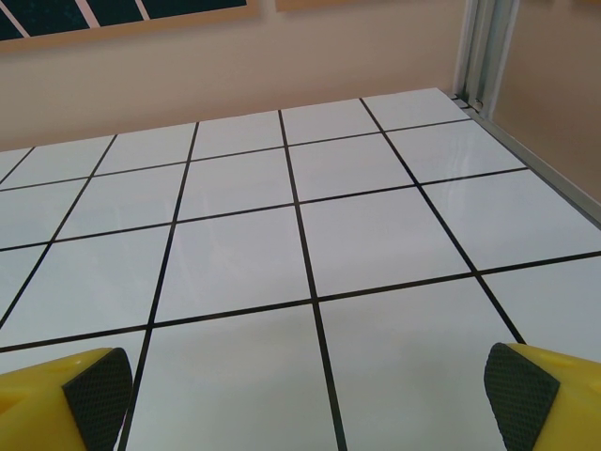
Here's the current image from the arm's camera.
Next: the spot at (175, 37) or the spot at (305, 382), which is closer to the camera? The spot at (305, 382).
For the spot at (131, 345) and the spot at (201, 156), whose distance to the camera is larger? The spot at (201, 156).
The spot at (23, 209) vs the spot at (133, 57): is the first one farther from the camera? No.
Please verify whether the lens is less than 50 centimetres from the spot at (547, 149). Yes.
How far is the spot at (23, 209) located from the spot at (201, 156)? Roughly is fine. Around 17 centimetres.
